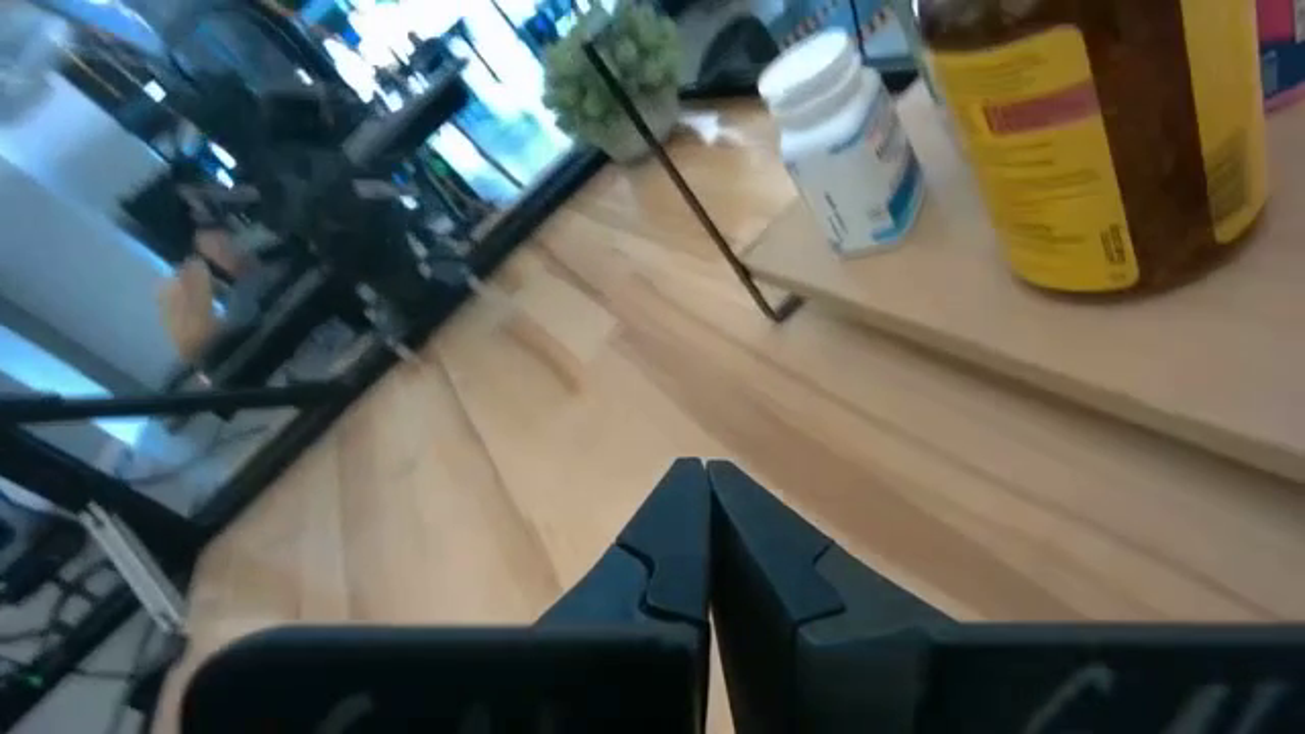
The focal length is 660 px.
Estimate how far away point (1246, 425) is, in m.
0.165
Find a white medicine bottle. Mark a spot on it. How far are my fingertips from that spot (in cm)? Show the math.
Where the fingertips would meet: pixel (711, 483), depth ≈ 10.9 cm
White medicine bottle: pixel (845, 143), depth ≈ 26.1 cm
Forward = object depth − fingertip depth = 26.1 − 10.9 = 15.2 cm
Right of the fingertips ≈ 6.8 cm
Down from the fingertips ≈ -10.8 cm
Straight-line distance = √(forward² + right² + down²) = √(15.2² + 6.8² + (-10.8)²) = 19.8 cm
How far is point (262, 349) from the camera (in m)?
0.985
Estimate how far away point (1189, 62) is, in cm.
16.0
